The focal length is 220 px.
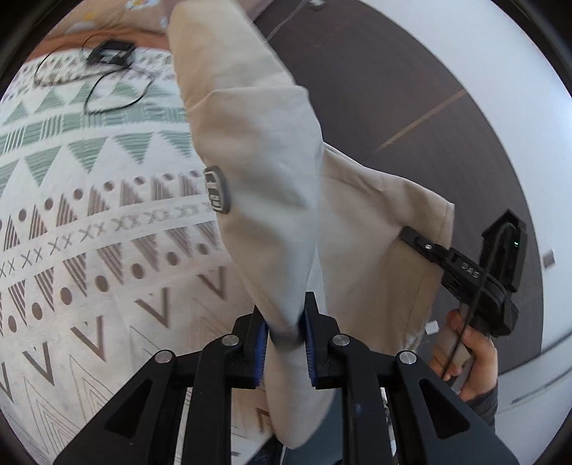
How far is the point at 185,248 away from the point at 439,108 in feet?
3.69

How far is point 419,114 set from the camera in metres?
0.75

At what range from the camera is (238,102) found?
6.8 centimetres

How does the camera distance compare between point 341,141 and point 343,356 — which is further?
point 341,141

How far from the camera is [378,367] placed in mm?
68

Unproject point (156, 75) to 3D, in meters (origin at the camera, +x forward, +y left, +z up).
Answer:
(0.321, 0.284, 0.370)

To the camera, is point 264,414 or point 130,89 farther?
point 130,89

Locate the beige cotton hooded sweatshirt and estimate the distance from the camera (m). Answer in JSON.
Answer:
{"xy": [257, 154], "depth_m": 0.073}

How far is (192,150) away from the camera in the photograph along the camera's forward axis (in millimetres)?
319

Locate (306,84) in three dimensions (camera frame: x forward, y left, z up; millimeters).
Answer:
(985, -122, 869)

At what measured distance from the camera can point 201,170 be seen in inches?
12.44

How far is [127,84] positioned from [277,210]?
1.532 feet

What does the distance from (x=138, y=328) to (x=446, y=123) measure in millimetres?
1201

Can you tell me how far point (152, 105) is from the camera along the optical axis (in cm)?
29.4

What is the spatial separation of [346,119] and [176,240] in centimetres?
104.5

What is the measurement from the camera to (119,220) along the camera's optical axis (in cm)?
19.8

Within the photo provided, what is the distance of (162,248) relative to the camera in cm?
22.3

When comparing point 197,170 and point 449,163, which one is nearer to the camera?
point 197,170
